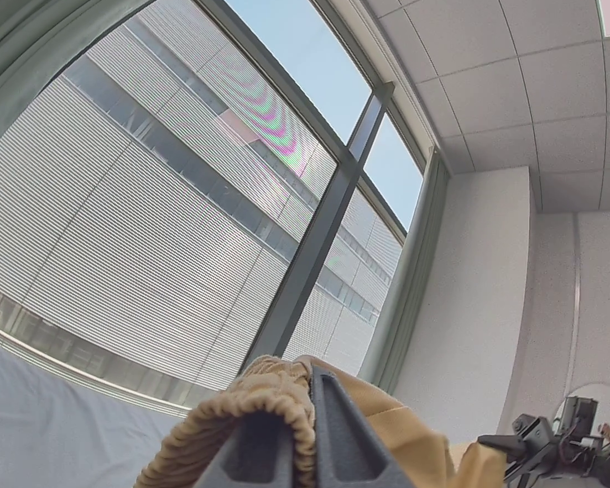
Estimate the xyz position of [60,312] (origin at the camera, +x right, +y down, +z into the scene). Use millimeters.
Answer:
(-838, 253, 788)

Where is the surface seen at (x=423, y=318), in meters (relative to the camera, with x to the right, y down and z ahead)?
(0.923, 0.591, 2.133)

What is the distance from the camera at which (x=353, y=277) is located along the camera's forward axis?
6.019 feet

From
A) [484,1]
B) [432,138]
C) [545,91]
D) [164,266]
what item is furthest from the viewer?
[432,138]

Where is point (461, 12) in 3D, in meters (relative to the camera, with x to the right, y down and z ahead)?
(1.049, -1.493, 1.388)

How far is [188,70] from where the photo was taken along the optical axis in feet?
3.636

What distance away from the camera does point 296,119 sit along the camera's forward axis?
1.589m

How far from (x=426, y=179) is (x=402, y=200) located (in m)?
0.305

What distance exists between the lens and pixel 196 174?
116.8 centimetres

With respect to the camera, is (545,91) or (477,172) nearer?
(545,91)

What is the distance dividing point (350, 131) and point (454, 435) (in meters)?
2.170

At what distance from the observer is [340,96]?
6.220ft

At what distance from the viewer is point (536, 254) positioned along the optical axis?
241.1 cm

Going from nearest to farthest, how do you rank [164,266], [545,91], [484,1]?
[164,266]
[484,1]
[545,91]

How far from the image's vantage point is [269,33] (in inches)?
56.76

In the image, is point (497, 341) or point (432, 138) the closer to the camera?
point (497, 341)

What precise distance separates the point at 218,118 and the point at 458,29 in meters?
1.725

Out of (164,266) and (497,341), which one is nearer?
(164,266)

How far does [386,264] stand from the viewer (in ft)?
6.999

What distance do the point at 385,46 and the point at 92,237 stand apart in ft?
7.184

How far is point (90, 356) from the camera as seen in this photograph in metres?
0.856

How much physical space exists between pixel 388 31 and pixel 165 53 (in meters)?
1.606

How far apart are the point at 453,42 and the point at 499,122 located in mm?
796
